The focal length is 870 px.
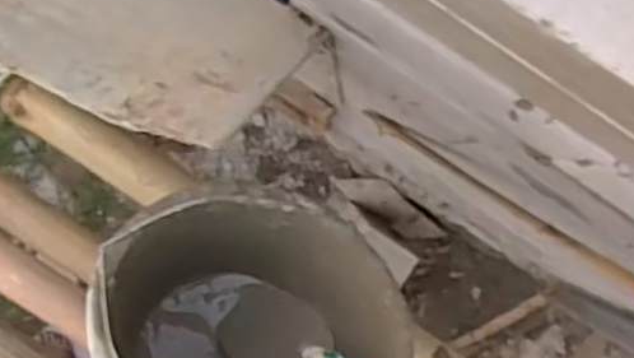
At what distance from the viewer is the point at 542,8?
45.3 centimetres

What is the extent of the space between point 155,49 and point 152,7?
67 mm

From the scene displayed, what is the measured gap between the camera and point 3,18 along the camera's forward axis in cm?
78.7

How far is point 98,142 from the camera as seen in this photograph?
937mm

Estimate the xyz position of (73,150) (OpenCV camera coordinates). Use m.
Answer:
(-0.272, -0.031, 0.955)

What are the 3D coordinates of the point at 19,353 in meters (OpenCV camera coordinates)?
(-0.323, 0.189, 0.921)

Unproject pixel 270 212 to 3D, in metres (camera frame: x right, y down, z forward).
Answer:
(-0.043, 0.031, 0.801)

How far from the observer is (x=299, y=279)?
87.7cm

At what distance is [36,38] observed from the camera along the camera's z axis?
0.78m

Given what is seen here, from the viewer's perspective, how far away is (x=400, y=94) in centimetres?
113.6

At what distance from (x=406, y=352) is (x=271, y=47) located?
0.33m

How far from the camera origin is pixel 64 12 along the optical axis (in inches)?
32.46

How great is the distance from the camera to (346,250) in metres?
0.81

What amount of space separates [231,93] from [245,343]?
28.9cm

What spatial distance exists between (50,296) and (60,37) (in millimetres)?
289

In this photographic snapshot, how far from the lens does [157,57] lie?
81.7 cm

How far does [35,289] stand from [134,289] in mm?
109

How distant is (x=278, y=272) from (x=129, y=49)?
26.8 cm
